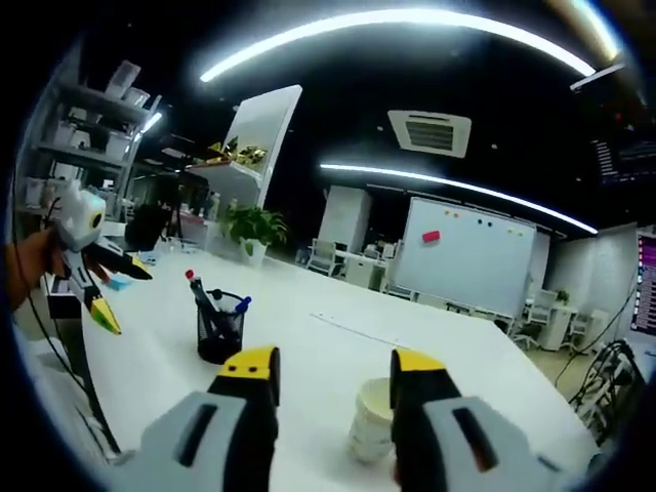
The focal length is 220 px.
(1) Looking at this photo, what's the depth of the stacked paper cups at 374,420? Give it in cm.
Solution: ~14.1 centimetres
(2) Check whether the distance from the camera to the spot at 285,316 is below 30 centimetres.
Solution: nope
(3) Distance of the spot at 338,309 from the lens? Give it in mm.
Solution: ~721 millimetres
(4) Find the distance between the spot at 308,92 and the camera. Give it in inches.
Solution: ~88.8 inches
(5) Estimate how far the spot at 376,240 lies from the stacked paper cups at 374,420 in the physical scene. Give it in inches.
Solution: ~240.4 inches
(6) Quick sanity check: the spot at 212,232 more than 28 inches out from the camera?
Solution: yep
